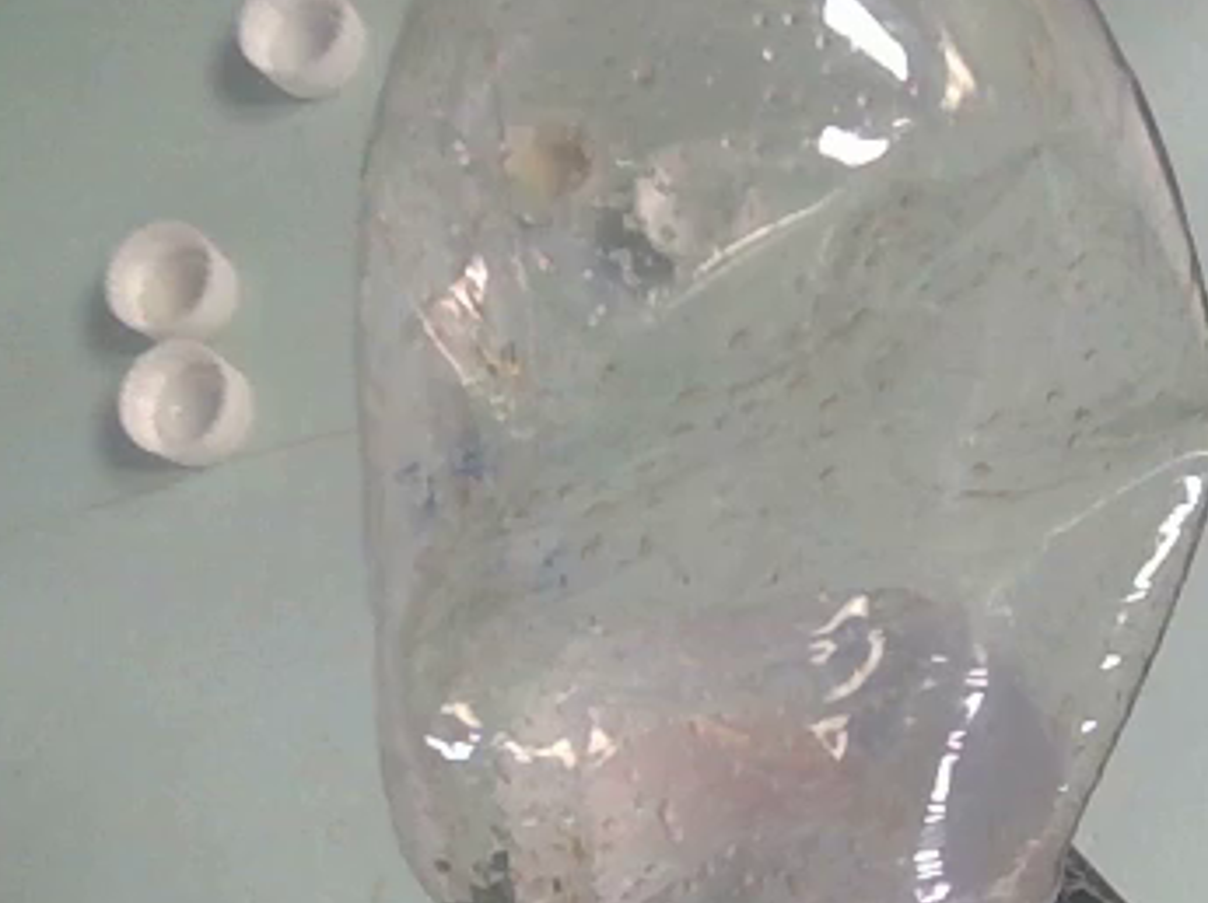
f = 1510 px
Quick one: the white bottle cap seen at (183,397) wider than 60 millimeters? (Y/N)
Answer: N.
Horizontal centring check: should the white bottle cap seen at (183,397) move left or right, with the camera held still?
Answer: right
